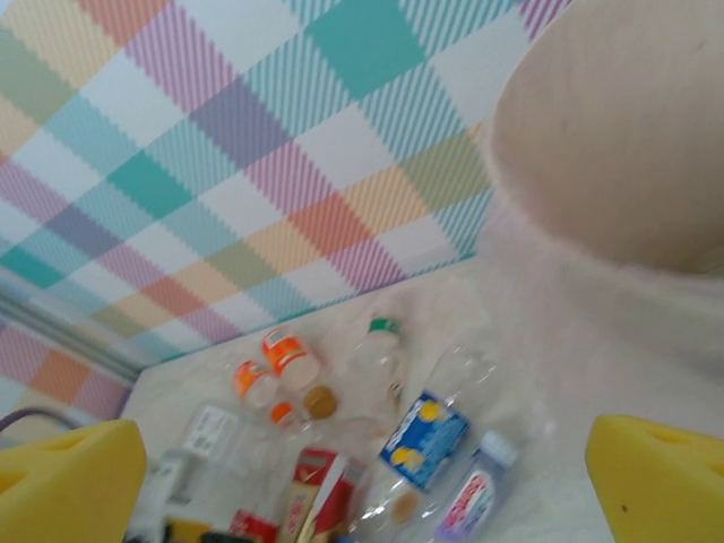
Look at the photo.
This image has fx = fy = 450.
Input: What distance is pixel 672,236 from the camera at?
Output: Estimated at 32.7 centimeters.
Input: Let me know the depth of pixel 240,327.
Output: 82.2 centimeters.
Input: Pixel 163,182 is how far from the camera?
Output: Pixel 163,182 sits about 58.5 centimeters away.
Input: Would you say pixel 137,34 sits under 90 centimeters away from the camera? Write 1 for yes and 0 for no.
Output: 1
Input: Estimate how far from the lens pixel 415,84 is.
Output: Close to 45.1 centimeters.
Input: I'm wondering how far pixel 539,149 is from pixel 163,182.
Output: About 49.4 centimeters.
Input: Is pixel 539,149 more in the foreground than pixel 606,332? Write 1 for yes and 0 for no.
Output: 0
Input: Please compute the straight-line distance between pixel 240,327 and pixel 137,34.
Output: Just about 51.0 centimeters.
